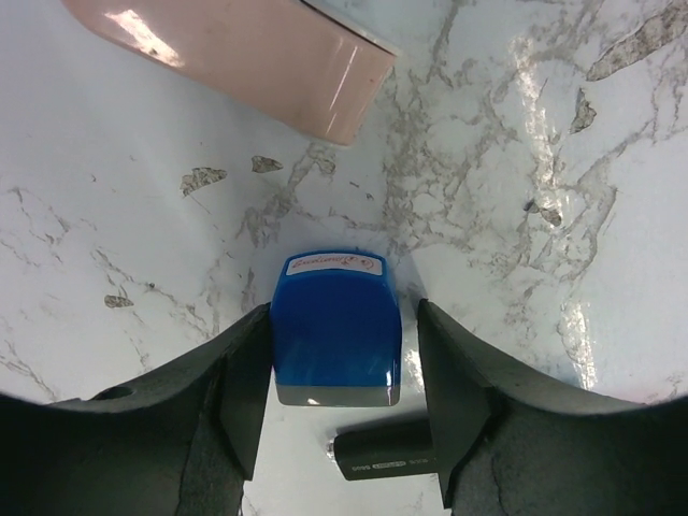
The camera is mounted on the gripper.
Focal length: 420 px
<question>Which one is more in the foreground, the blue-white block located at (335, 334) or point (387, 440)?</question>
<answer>the blue-white block located at (335, 334)</answer>
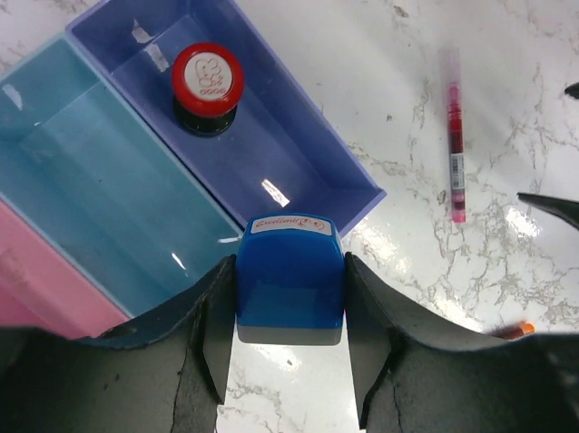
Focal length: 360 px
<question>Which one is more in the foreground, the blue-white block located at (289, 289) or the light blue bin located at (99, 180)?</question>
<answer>the blue-white block</answer>
